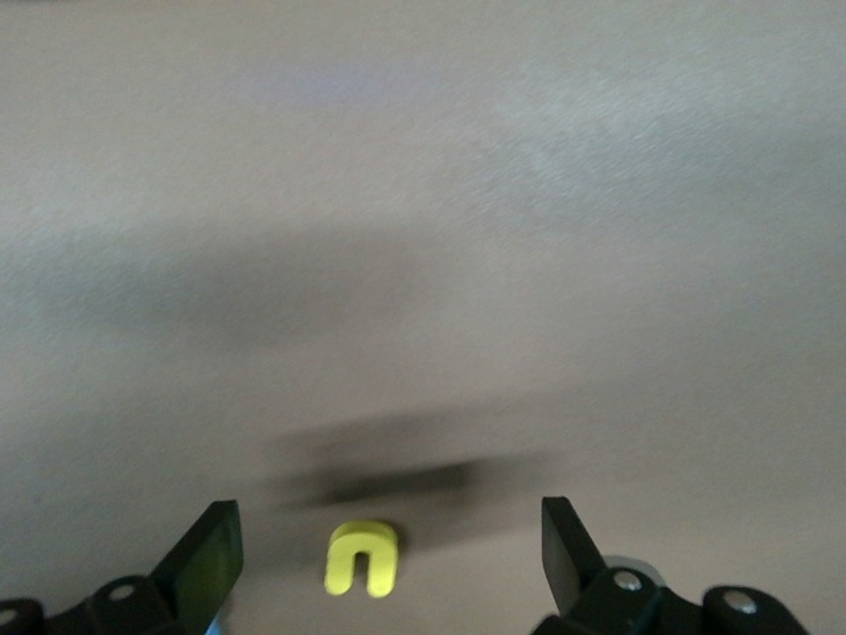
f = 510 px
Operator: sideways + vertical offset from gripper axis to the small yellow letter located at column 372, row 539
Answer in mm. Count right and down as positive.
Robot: [-7, +16]
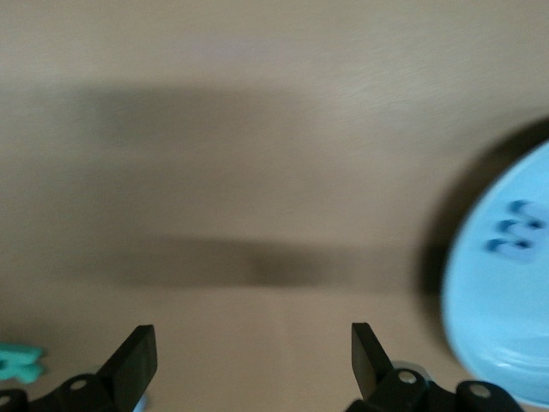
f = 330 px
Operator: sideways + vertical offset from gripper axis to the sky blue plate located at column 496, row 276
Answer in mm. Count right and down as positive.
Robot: [+156, -8]
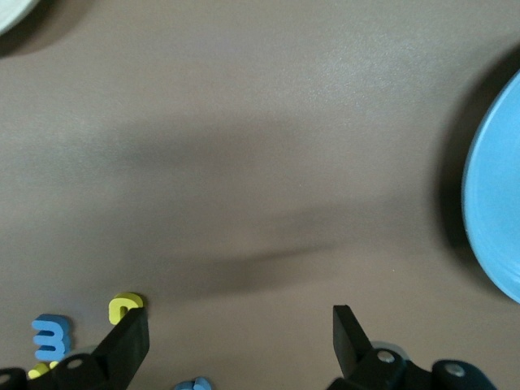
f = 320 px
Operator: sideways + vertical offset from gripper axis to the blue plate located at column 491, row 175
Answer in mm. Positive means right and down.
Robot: [+162, -69]
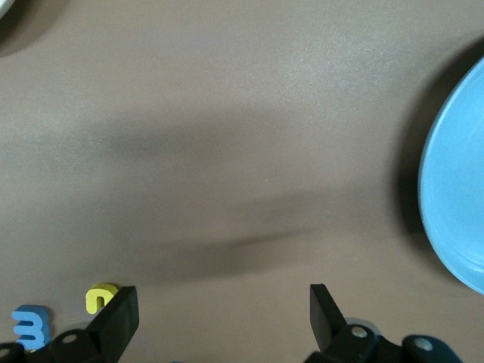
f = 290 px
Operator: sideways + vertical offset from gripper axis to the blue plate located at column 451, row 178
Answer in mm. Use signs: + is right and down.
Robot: [+156, -58]
